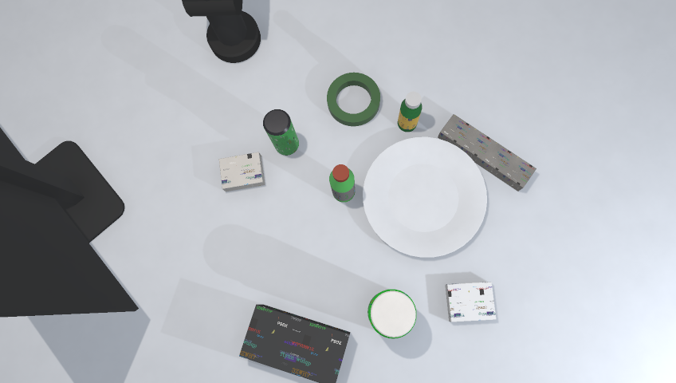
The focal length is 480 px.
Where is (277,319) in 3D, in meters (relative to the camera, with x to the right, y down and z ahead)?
(-0.113, 0.237, 0.888)

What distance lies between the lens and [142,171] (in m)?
1.035

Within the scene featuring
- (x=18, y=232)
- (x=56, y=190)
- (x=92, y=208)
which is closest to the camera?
(x=18, y=232)

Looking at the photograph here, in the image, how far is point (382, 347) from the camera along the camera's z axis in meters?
0.931

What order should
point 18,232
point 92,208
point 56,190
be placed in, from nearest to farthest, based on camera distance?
point 18,232
point 56,190
point 92,208

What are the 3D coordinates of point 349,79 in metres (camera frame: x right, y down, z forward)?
(0.025, -0.242, 1.034)

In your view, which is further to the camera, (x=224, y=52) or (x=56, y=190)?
(x=224, y=52)

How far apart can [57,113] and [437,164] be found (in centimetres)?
84.7

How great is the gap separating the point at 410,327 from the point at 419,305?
14.3cm

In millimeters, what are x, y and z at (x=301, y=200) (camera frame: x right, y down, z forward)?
(-76, 19, 1004)

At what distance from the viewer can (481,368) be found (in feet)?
3.001

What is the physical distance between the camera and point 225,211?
1.006 metres

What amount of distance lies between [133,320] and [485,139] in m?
0.802

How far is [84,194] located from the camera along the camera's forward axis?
3.343 ft

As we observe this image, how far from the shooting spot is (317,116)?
3.427 feet

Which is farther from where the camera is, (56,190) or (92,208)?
(92,208)

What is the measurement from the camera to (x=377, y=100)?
1.020 meters

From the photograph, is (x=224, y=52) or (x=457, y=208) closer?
(x=457, y=208)

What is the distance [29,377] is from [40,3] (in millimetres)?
842

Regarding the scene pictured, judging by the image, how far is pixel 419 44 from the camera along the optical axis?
3.515 feet

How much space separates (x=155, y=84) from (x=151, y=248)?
370 mm

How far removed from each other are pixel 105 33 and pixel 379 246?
0.801 metres

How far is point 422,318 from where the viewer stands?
0.940m
